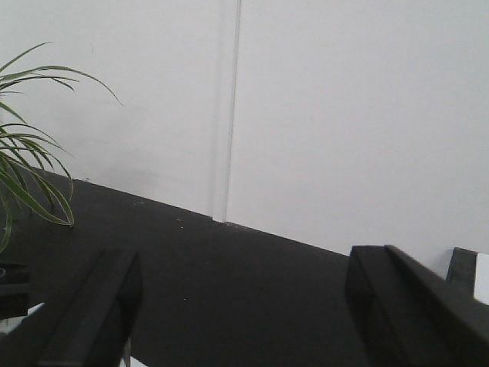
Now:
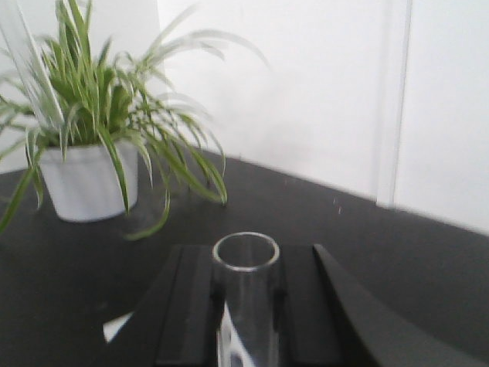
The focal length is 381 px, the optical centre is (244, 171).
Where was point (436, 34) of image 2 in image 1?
[252, 87]
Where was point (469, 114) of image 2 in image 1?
[275, 149]
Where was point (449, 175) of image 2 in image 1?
[264, 195]
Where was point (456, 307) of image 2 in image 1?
[262, 292]
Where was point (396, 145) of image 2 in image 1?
[226, 171]
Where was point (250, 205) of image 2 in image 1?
[98, 227]
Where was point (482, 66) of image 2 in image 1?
[282, 114]
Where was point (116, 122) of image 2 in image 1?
out of view
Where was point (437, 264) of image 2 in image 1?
[253, 263]
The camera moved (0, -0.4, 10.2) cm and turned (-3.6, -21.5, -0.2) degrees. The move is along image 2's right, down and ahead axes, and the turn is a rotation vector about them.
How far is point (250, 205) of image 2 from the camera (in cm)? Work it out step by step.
Match in image 1: (98, 227)
Lens distortion: small
Without the rotation = (98, 227) rotated by (3.6, 21.5, 0.2) degrees = (248, 199)
Parallax in y = 199 - 205 = -6 px, too small to triangulate
Estimated depth ≈ 69.0 cm
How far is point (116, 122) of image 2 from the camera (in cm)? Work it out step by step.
Match in image 1: out of view, so can't triangulate
Estimated depth ≈ 61.8 cm
